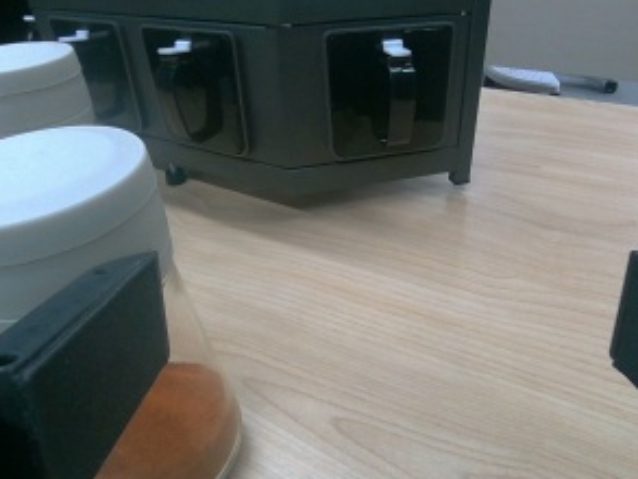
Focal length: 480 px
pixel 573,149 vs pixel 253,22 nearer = pixel 253,22
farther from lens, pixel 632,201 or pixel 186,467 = pixel 632,201
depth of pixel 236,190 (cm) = 43.3
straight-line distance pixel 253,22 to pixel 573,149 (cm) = 33.1
